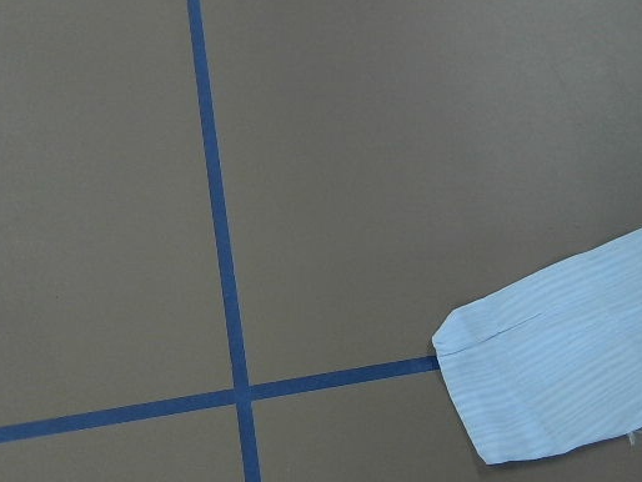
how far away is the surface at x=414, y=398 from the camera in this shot About 15.2 inches.
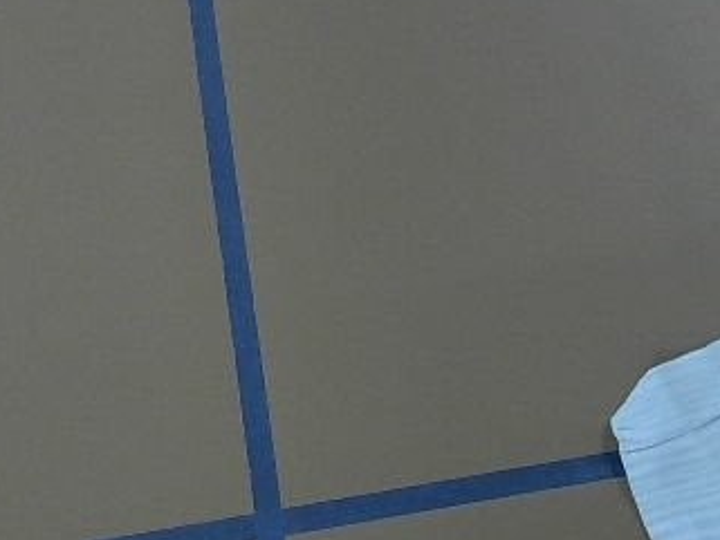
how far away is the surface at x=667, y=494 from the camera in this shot About 15.1 inches.
